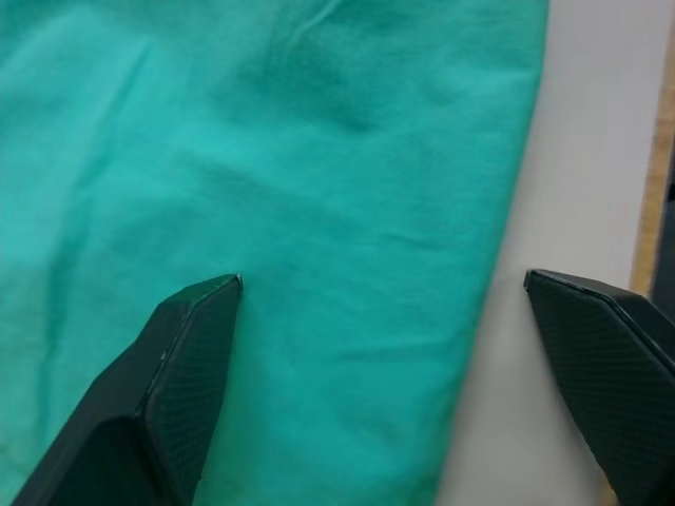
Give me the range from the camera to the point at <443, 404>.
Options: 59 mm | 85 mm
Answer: 85 mm
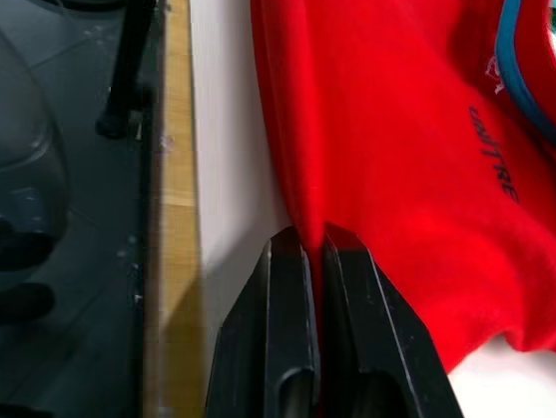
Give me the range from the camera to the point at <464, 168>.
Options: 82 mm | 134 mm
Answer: 134 mm
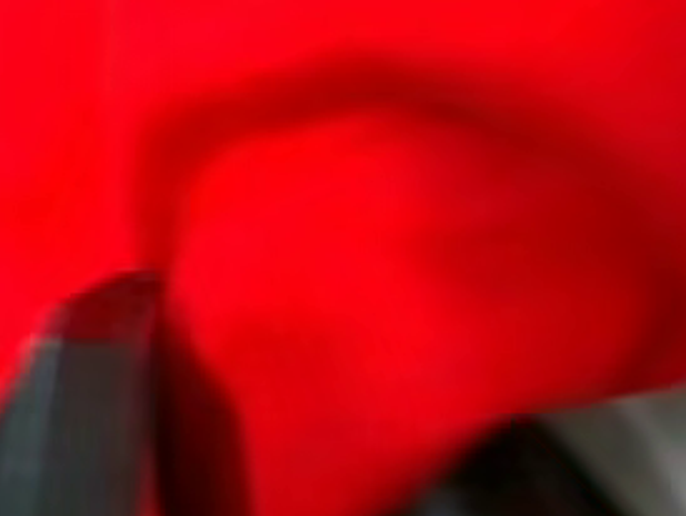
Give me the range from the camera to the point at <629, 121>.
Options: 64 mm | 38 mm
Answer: 64 mm
